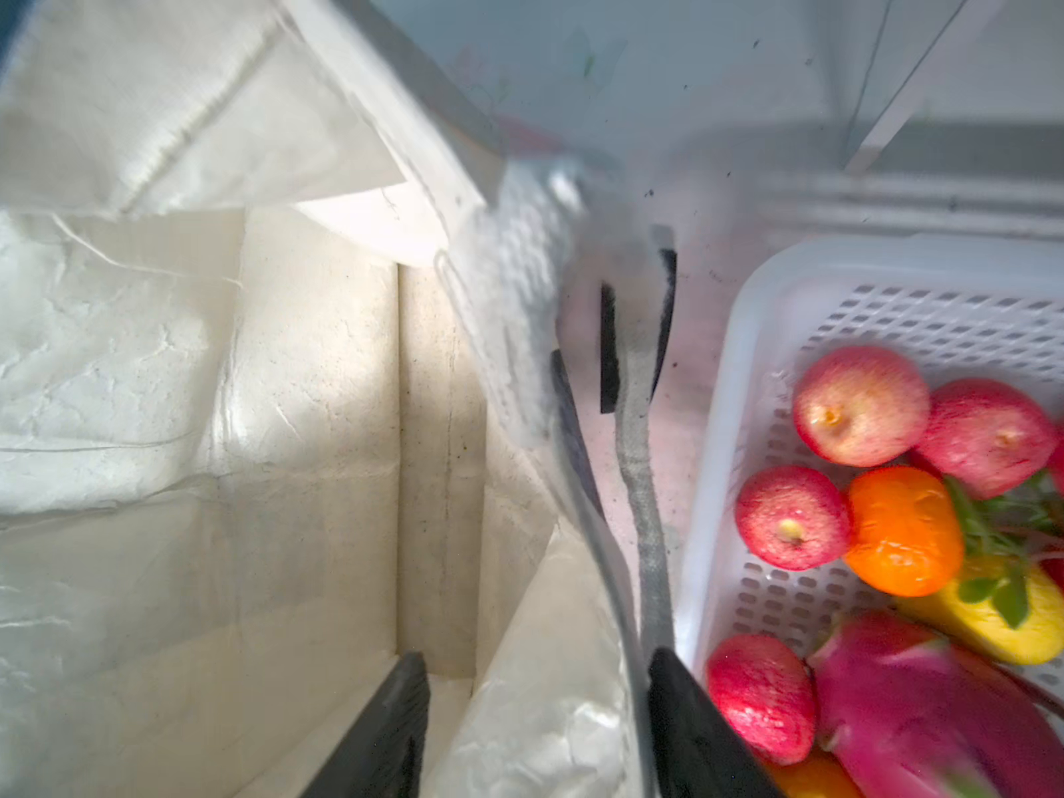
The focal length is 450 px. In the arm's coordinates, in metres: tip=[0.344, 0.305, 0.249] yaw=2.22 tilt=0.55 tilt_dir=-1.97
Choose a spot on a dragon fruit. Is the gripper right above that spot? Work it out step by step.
Dragon fruit: pixel (930, 727)
Going straight down, the gripper lands at: (623, 494)
Offset right in the image ≈ 0.140 m
Offset up in the image ≈ -0.077 m
Image right, in the arm's axes = (cos(yaw), sin(yaw)) = (cos(2.22), sin(2.22)) = (-0.605, 0.797)
Image up, in the arm's axes = (-sin(yaw), cos(yaw)) = (-0.797, -0.605)
Move = offset right * image right + offset up * image up = 0.140 * (-0.605, 0.797) + (-0.077) * (-0.797, -0.605) = (-0.023, 0.158) m
Target = tip + move = (0.344, 0.305) + (-0.023, 0.158) = (0.321, 0.463) m
Length of the move = sqrt((-0.023)^2 + 0.158^2) = 0.160 m
Lined up (within 0.02 m)? 0.160 >= 0.02, so no
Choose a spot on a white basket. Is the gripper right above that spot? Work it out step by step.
White basket: pixel (1041, 317)
Going straight down, the gripper lands at: (623, 494)
Offset right in the image ≈ 0.180 m
Offset up in the image ≈ 0.090 m
Image right, in the arm's axes = (cos(yaw), sin(yaw)) = (cos(2.22), sin(2.22)) = (-0.605, 0.797)
Image up, in the arm's axes = (-sin(yaw), cos(yaw)) = (-0.797, -0.605)
Move = offset right * image right + offset up * image up = 0.180 * (-0.605, 0.797) + 0.090 * (-0.797, -0.605) = (-0.181, 0.089) m
Target = tip + move = (0.344, 0.305) + (-0.181, 0.089) = (0.163, 0.394) m
Length of the move = sqrt((-0.181)^2 + 0.089^2) = 0.202 m
Lined up (within 0.02 m)? 0.202 >= 0.02, so no
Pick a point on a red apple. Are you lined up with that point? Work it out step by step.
Red apple: pixel (793, 517)
Going straight down, the gripper lands at: (623, 494)
Offset right in the image ≈ 0.093 m
Offset up in the image ≈ 0.001 m
Image right, in the arm's axes = (cos(yaw), sin(yaw)) = (cos(2.22), sin(2.22)) = (-0.605, 0.797)
Image up, in the arm's axes = (-sin(yaw), cos(yaw)) = (-0.797, -0.605)
Move = offset right * image right + offset up * image up = 0.093 * (-0.605, 0.797) + 0.001 * (-0.797, -0.605) = (-0.057, 0.074) m
Target = tip + move = (0.344, 0.305) + (-0.057, 0.074) = (0.287, 0.379) m
Length of the move = sqrt((-0.057)^2 + 0.074^2) = 0.093 m
Lined up (within 0.02 m)? 0.093 >= 0.02, so no
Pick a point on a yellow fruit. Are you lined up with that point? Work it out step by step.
Yellow fruit: pixel (1027, 644)
Going straight down, the gripper lands at: (623, 494)
Offset right in the image ≈ 0.195 m
Offset up in the image ≈ -0.051 m
Image right, in the arm's axes = (cos(yaw), sin(yaw)) = (cos(2.22), sin(2.22)) = (-0.605, 0.797)
Image up, in the arm's axes = (-sin(yaw), cos(yaw)) = (-0.797, -0.605)
Move = offset right * image right + offset up * image up = 0.195 * (-0.605, 0.797) + (-0.051) * (-0.797, -0.605) = (-0.077, 0.186) m
Target = tip + move = (0.344, 0.305) + (-0.077, 0.186) = (0.267, 0.491) m
Length of the move = sqrt((-0.077)^2 + 0.186^2) = 0.201 m
Lined up (within 0.02 m)? 0.201 >= 0.02, so no
